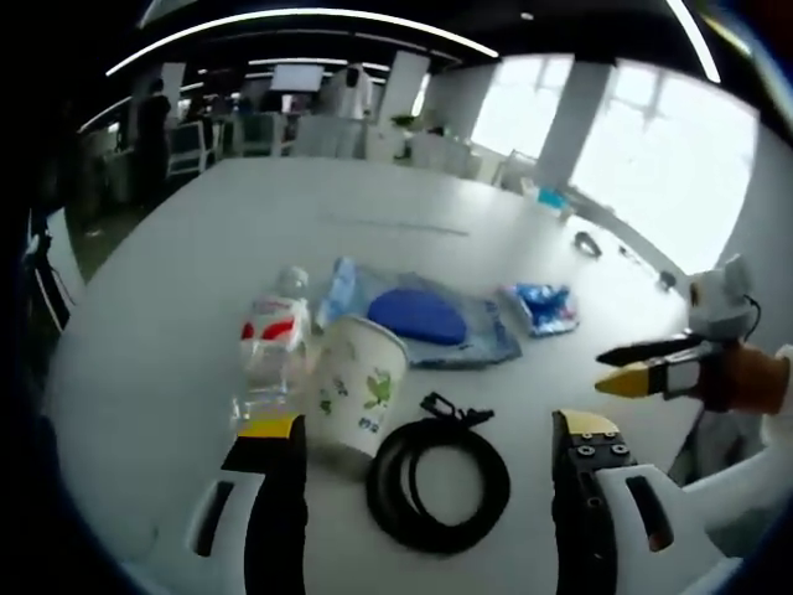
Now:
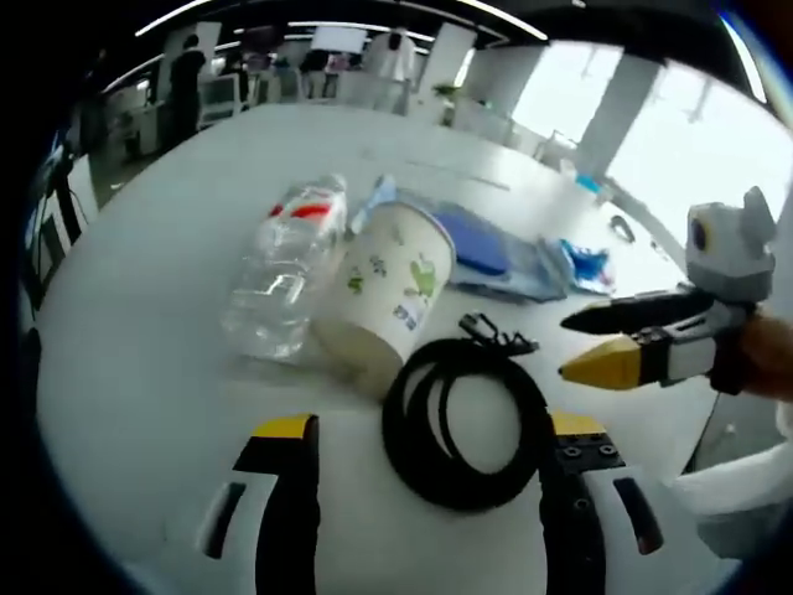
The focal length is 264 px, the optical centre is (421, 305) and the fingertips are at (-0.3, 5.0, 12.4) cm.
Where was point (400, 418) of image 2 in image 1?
[377, 490]
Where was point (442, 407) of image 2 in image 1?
[412, 478]
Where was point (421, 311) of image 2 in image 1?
[382, 414]
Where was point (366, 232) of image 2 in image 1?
[327, 349]
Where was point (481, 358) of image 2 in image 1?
[443, 431]
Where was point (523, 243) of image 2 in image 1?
[480, 301]
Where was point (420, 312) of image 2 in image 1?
[381, 416]
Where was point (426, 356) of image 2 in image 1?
[394, 440]
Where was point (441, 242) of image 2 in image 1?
[393, 347]
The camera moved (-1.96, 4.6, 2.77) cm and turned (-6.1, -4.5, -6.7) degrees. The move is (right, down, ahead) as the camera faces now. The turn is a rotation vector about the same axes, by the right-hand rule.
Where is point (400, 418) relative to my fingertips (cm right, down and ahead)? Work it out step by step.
Same point in image 1: (377, 490)
Lens distortion: too large to triangulate
Depth by eye ≈ 13.0 cm
Right of the camera ≈ -1.1 cm
Down from the camera ≈ 6.0 cm
Offset = (right, down, depth) - fingertips = (-1.1, 6.0, 13.0) - (-0.3, 5.0, 12.4) = (-0.8, 1.0, 0.6) cm
Between the fingers? maybe
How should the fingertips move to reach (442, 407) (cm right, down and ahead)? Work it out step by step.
Same point in image 1: (412, 478)
Lens distortion: too large to triangulate
Depth by eye ≈ 14.2 cm
Right of the camera ≈ 1.2 cm
Down from the camera ≈ 5.8 cm
Offset = (right, down, depth) - fingertips = (1.2, 5.8, 14.2) - (-0.3, 5.0, 12.4) = (1.5, 0.8, 1.8) cm
Between the fingers? no
